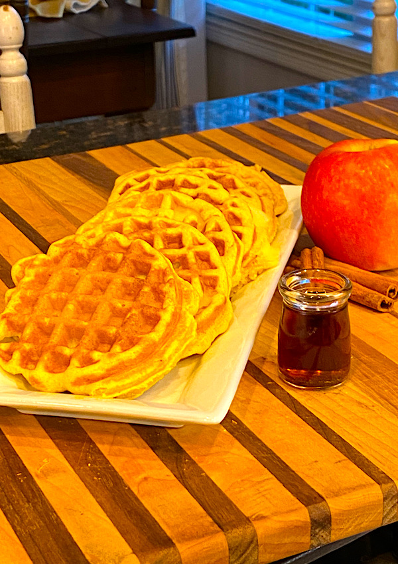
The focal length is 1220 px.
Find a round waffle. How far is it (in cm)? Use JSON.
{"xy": [180, 213], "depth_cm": 79.6}
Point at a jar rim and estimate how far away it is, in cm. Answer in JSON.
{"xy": [315, 288], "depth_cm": 70.6}
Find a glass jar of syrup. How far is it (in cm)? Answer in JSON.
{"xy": [314, 328], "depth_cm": 68.6}
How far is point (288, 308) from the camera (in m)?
0.693
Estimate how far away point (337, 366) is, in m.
0.693
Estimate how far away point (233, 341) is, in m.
0.712
